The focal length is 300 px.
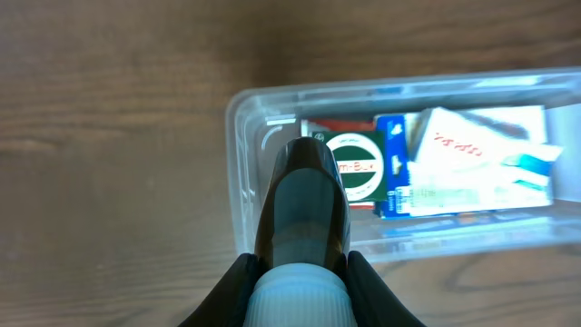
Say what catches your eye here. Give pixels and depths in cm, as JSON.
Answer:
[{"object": "white ribbed cap", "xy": [300, 298], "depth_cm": 7.0}, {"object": "small dark bottle", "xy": [304, 204], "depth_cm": 10.0}]

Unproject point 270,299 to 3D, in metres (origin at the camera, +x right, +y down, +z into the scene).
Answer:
(-0.006, 0.033, 0.072)

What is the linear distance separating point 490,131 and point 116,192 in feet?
1.192

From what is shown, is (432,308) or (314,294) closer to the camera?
(314,294)

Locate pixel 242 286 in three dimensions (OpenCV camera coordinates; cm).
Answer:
(-1.3, 3.1, 7.4)

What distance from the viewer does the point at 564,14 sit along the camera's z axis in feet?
1.048

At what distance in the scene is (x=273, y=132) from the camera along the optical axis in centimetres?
30.8

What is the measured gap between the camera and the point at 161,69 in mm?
304

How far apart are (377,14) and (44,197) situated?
15.64 inches

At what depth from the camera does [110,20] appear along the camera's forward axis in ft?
0.988

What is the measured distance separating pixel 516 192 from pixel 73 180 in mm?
442

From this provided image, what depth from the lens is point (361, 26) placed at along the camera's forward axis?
31.1 cm

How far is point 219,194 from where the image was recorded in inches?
12.10

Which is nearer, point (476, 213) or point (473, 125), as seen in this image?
point (473, 125)

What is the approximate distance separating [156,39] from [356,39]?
8.21 inches

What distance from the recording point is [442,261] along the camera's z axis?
317 mm

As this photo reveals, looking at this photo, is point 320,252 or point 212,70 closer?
point 320,252

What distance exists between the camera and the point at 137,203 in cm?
30.4
